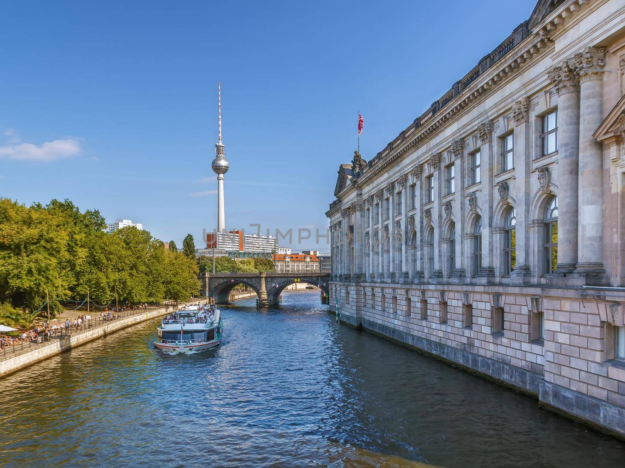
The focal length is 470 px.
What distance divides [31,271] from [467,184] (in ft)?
132

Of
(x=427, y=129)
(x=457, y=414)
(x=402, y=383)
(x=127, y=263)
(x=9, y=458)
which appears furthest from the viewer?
(x=127, y=263)

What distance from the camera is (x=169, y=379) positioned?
35.9 m

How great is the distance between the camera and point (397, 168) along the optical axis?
54.1 meters

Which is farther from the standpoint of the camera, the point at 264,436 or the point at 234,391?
the point at 234,391

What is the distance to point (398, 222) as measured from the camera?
54.6 meters

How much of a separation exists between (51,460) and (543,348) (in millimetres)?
24669

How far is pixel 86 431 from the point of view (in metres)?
24.1

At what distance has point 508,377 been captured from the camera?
1153 inches

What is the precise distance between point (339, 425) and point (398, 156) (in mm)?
34728

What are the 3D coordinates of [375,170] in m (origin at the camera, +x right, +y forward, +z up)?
(8.10, 61.21, 8.20)

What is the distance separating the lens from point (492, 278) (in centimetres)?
3331

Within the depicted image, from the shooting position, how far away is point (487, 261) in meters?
33.8

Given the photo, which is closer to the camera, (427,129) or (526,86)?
(526,86)

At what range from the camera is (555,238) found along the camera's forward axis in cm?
2761

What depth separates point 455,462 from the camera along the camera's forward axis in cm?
1928

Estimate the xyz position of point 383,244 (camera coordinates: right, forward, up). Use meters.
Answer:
(8.92, 59.17, -1.28)

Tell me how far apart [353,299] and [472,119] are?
37664 mm

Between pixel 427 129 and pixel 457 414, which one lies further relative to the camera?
pixel 427 129

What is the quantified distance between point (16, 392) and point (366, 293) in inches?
1695

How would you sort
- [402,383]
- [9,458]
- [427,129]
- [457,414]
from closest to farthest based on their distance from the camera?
[9,458] < [457,414] < [402,383] < [427,129]

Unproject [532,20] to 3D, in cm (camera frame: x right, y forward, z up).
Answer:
(1264, 2737, 1226)

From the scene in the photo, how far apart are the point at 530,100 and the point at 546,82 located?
6.67 ft
